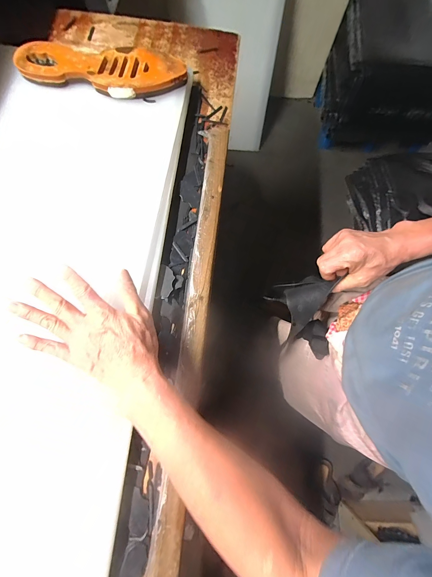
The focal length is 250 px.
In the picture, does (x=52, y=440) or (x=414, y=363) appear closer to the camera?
(x=414, y=363)

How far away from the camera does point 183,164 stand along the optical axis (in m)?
0.466

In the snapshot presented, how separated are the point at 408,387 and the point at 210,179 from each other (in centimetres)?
40.4

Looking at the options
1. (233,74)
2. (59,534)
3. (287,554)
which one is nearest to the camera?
(287,554)

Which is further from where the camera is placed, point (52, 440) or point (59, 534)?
point (52, 440)

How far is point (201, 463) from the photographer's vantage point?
24.2cm

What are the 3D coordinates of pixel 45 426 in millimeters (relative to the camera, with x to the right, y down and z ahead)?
(-368, 299, 552)

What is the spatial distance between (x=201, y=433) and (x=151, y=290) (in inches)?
8.16

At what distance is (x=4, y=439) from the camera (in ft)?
1.607

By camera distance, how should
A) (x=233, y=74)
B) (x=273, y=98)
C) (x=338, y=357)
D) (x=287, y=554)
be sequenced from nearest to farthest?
(x=287, y=554)
(x=338, y=357)
(x=233, y=74)
(x=273, y=98)

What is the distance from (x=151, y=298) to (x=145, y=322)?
0.272 feet

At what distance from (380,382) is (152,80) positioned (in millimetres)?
576

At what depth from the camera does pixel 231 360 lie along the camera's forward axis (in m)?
1.465

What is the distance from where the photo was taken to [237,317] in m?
1.556

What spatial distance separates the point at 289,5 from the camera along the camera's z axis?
1.191m

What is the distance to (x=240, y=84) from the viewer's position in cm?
143.6

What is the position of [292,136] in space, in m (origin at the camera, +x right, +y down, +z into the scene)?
(0.482, -0.963, 1.613)

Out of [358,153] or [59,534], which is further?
[358,153]

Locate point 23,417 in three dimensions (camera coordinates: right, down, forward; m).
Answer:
(-0.395, 0.263, 0.522)

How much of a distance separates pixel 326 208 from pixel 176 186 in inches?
48.50

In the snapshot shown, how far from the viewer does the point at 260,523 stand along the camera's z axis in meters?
0.218

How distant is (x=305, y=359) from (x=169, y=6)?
1.776 meters

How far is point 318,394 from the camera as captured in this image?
19.10 inches
